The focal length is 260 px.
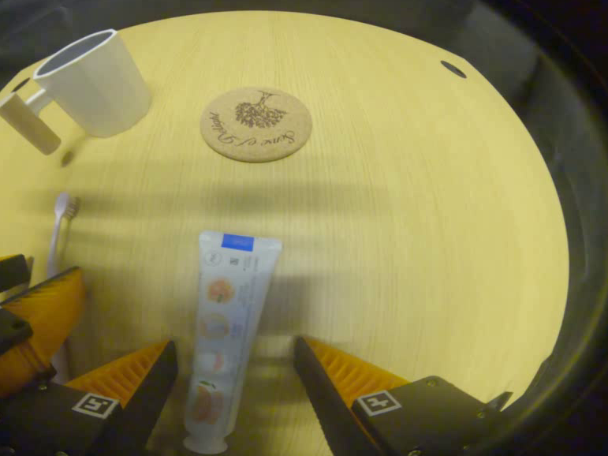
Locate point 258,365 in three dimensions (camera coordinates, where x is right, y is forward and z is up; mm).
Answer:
(-21, 127, -88)

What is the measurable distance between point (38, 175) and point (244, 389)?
25.7 centimetres

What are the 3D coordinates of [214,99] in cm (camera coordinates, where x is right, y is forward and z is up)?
(-6.3, 18.0, 12.1)

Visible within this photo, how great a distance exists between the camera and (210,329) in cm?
11.7

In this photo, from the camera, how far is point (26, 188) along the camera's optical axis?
4.95 inches

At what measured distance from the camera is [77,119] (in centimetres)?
12.2

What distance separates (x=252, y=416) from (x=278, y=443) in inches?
1.35

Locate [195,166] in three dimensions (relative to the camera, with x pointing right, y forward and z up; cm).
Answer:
(-6.9, 15.8, 4.9)

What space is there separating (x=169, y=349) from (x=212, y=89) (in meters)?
0.228

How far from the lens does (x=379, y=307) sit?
15.0 cm

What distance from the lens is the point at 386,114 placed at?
0.701 feet

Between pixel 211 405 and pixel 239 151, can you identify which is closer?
pixel 211 405

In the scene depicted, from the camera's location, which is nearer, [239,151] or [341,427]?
[341,427]

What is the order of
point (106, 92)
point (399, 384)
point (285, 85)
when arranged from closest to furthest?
1. point (399, 384)
2. point (106, 92)
3. point (285, 85)

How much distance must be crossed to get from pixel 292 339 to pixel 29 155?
11.86 inches

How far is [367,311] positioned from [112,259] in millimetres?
161

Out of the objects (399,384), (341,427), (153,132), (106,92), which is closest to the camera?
(341,427)

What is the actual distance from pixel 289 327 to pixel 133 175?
0.501 feet

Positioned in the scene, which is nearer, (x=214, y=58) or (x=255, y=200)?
(x=255, y=200)

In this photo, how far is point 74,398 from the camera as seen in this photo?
42 mm

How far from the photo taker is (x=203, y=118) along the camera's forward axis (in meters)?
0.170

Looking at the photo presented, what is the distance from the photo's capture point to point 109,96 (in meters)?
0.120

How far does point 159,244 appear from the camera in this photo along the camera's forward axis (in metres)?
0.136
